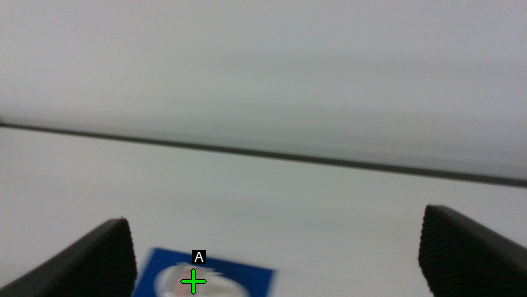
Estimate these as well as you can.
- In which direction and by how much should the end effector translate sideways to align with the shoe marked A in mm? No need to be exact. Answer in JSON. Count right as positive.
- {"right_mm": -100}
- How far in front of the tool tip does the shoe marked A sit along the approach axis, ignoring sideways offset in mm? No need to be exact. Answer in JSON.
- {"value_mm": 315}
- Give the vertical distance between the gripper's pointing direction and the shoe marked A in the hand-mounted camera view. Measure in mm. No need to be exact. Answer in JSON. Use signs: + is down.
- {"down_mm": 272}
